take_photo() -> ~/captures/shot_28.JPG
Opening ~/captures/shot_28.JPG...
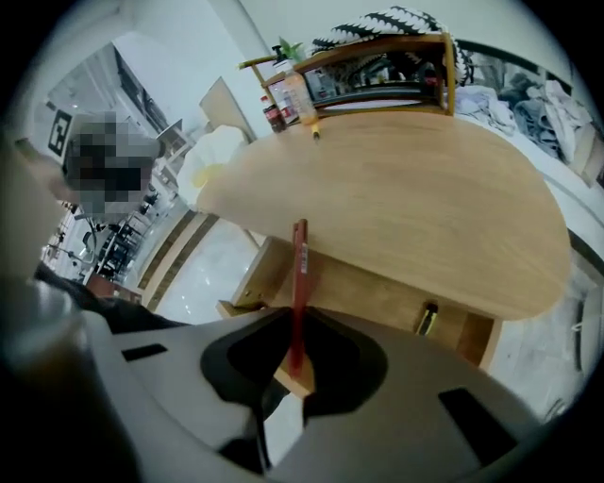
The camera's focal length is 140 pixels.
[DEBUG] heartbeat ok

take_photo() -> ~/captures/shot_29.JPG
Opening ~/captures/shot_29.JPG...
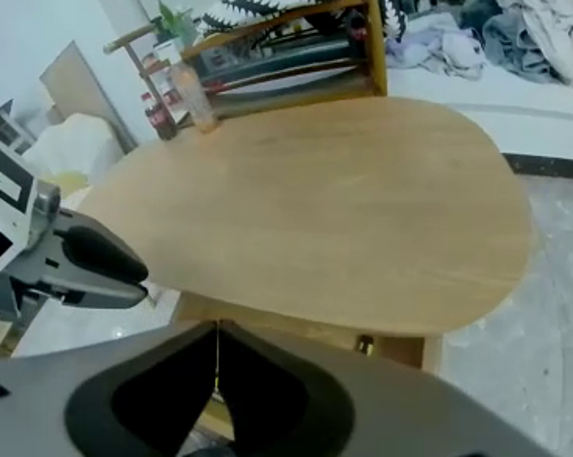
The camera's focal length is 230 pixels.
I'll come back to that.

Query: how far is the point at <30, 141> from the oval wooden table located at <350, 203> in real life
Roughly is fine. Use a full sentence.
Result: The oval wooden table located at <350, 203> and the point at <30, 141> are 2.26 m apart.
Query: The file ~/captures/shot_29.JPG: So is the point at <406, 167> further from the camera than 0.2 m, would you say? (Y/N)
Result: Y
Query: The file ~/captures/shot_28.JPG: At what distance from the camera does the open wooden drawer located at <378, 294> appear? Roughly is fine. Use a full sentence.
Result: Measured from the camera, the open wooden drawer located at <378, 294> is 0.19 m away.
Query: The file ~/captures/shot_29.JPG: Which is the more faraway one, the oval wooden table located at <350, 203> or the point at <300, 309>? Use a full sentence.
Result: From the camera's viewpoint, the farther of the oval wooden table located at <350, 203> and the point at <300, 309> is the oval wooden table located at <350, 203>.
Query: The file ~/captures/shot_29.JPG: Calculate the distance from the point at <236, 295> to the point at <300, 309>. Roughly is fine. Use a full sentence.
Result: The point at <236, 295> and the point at <300, 309> sit about 0.08 m from each other.
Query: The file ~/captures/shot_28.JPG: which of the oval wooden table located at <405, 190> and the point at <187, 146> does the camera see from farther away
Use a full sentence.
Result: Measured from the camera, the farther of the oval wooden table located at <405, 190> and the point at <187, 146> is the point at <187, 146>.
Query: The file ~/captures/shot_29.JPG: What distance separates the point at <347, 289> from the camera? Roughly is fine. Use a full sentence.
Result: Measured from the camera, the point at <347, 289> is 0.27 m away.
